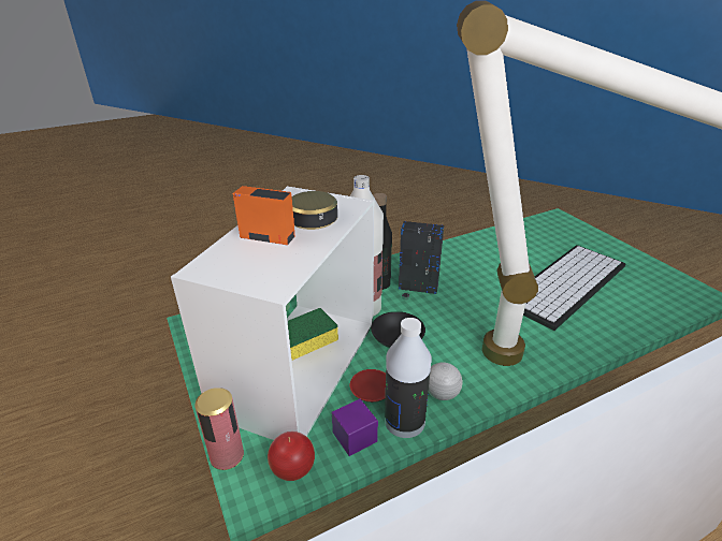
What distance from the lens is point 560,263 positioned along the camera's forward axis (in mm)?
1232

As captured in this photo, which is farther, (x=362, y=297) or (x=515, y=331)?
(x=362, y=297)

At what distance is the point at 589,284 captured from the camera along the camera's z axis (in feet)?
3.78

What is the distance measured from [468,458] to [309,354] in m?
0.82

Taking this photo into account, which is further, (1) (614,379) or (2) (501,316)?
(1) (614,379)

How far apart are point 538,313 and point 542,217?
1.676ft

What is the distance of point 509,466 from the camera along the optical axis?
52.9 cm

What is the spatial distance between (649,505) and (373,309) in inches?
24.60

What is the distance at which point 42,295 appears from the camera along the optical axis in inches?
88.98

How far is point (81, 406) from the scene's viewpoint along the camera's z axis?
1707 mm

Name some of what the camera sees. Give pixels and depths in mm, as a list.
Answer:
- box (420, 257): 1109 mm
- bottle (407, 381): 743 mm
- keyboard (569, 284): 1154 mm

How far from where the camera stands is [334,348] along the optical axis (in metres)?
0.99

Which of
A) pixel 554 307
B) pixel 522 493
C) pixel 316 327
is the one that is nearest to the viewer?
pixel 522 493

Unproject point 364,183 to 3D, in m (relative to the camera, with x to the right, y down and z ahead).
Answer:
(0.007, -0.167, 0.938)

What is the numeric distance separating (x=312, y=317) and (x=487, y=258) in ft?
1.74

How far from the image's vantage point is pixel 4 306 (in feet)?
7.19

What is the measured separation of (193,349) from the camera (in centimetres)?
76.3

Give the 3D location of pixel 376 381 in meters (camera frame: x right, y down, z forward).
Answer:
(0.029, 0.208, 0.915)
